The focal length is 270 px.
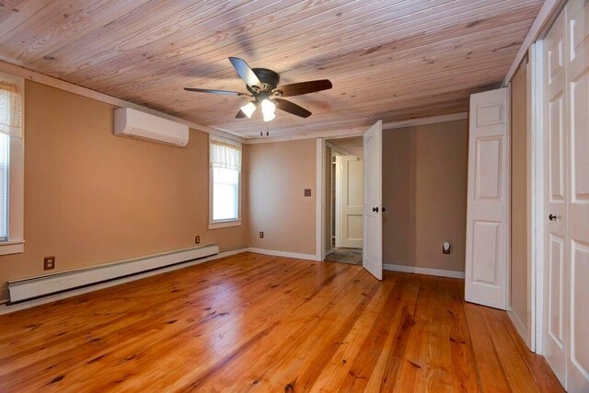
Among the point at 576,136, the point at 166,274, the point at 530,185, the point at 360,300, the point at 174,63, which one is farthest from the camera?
the point at 166,274

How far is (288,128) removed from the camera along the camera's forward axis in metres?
4.26

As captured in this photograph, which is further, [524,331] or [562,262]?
[524,331]

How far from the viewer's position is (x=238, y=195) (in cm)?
497

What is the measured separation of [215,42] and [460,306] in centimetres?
312

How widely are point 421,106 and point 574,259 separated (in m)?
2.34

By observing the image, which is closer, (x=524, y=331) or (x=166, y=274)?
(x=524, y=331)

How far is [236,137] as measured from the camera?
4.86m

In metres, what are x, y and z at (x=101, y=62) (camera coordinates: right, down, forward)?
(-1.61, -1.12, 2.27)

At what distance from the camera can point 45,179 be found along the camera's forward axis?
8.41 ft

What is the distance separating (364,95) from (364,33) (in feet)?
3.77

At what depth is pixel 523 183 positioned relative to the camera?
6.84ft

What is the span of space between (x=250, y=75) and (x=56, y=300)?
279 cm

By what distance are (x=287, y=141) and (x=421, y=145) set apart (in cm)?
214

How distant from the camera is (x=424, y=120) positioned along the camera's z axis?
3721 mm

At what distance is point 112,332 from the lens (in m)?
2.04

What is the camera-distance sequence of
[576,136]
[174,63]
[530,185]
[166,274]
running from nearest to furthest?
[576,136]
[530,185]
[174,63]
[166,274]

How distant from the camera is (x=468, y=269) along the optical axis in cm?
273

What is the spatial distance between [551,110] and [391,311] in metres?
1.89

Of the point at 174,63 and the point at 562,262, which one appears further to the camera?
the point at 174,63

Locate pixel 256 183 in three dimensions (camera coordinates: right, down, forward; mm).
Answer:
(-707, -238, 5039)

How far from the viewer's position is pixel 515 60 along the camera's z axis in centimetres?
214

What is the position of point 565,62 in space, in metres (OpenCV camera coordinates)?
(1.46, -0.72, 1.46)
